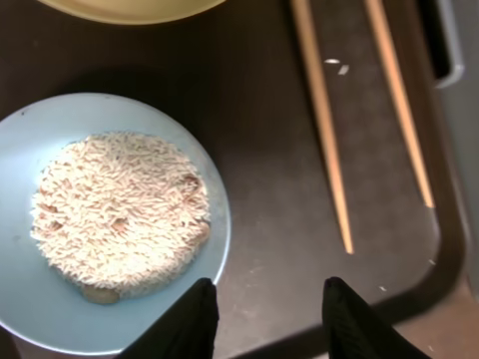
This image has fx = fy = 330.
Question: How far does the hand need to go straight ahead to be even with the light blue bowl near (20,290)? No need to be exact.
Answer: 45 mm

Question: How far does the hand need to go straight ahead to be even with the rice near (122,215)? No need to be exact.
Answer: 79 mm

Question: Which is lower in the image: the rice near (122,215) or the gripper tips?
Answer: The gripper tips

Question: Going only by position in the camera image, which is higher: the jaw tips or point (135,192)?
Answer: Point (135,192)

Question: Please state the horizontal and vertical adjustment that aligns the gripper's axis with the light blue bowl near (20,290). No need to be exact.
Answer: Left by 119 mm; down by 45 mm

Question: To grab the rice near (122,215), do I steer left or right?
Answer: Left

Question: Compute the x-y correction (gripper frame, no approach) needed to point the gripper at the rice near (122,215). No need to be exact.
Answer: Left by 78 mm; down by 23 mm

